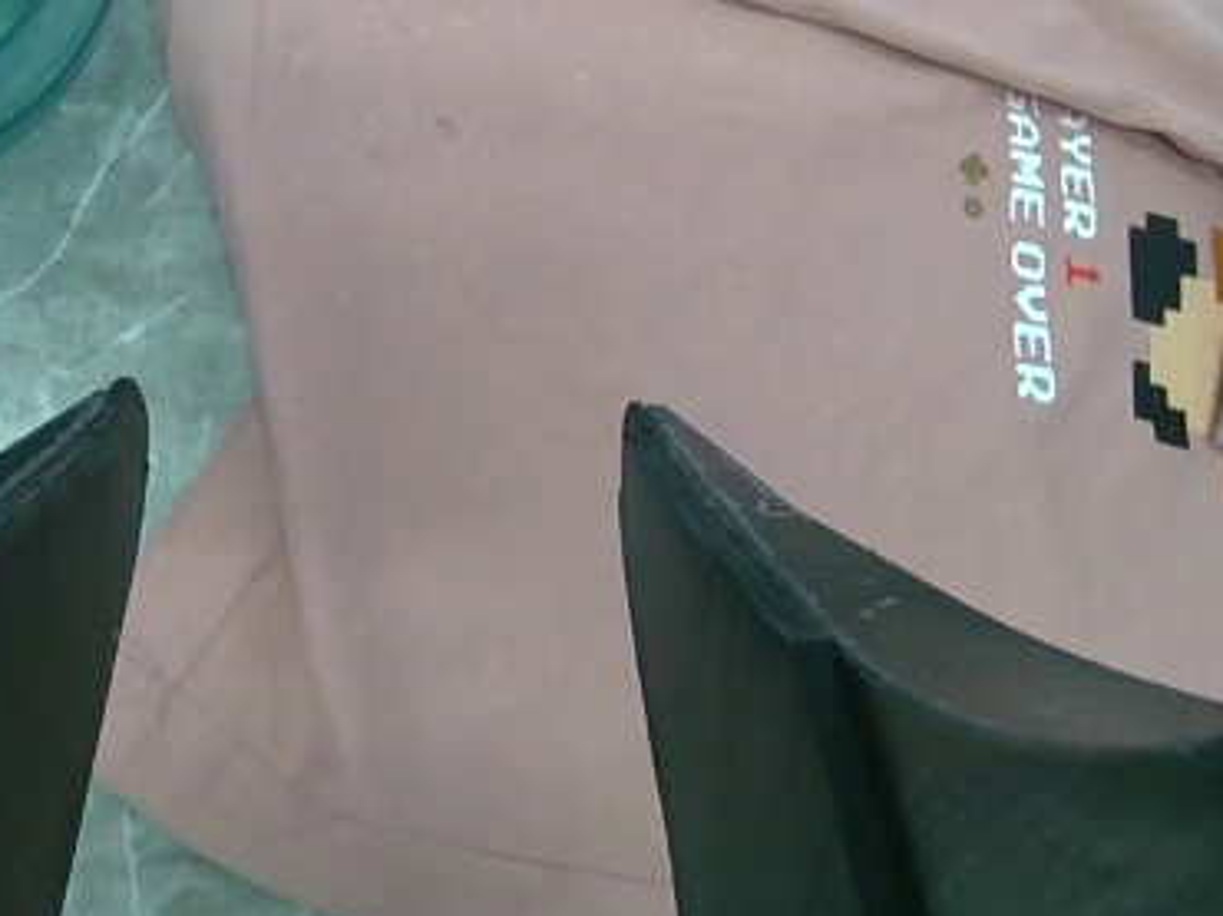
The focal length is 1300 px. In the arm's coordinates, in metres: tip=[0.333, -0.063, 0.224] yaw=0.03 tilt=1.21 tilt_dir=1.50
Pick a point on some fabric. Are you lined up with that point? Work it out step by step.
Fabric: at (616, 74)
Where the gripper would land if it went straight down: (208, 577)
Error right in the picture ≈ 0.116 m
Error up in the picture ≈ 0.161 m
Picture right, in the arm's axes = (cos(yaw), sin(yaw)) = (cos(0.03), sin(0.03)) = (1.000, 0.030)
Picture up, in the arm's axes = (-sin(yaw), cos(yaw)) = (-0.030, 1.000)
Move = error right * picture right + error up * picture up = 0.116 * (1.000, 0.030) + 0.161 * (-0.030, 1.000) = (0.111, 0.164) m
New position = tip + move = (0.333, -0.063) + (0.111, 0.164) = (0.444, 0.101) m
Distance to move = sqrt(0.111^2 + 0.164^2) = 0.198 m
Lined up (within 0.02 m)? 0.198 >= 0.02, so no
